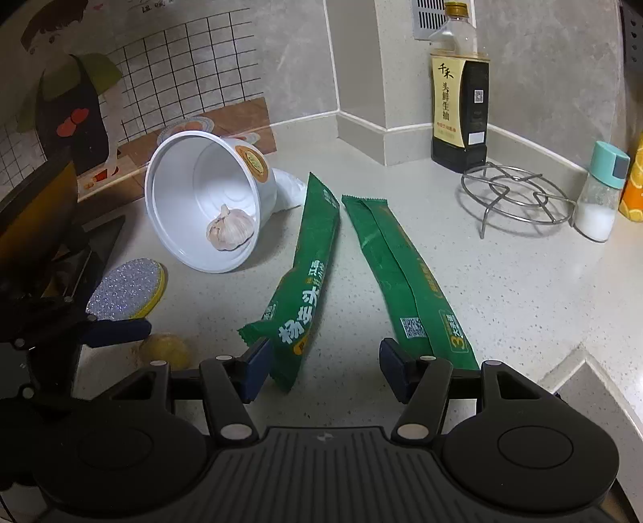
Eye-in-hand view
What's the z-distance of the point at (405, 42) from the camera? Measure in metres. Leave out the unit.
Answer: 0.342
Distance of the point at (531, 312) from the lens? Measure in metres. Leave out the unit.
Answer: 0.210
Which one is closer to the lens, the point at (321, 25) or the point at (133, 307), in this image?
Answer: point at (133, 307)
